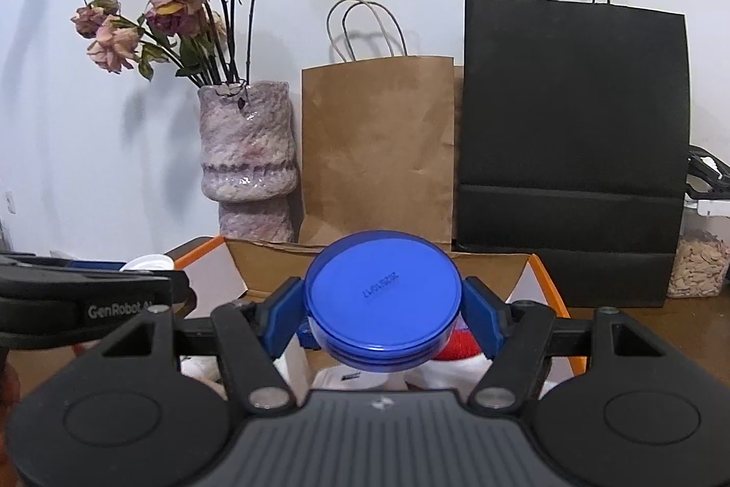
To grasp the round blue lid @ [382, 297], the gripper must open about 5.7cm.
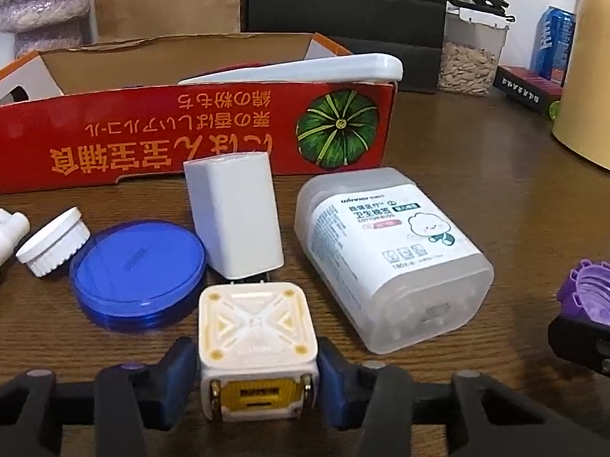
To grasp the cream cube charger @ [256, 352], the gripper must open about 3.8cm.
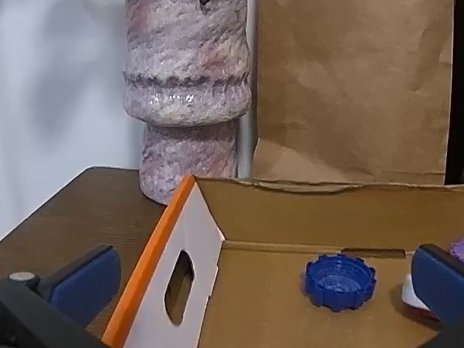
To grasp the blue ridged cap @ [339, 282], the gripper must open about 5.5cm.
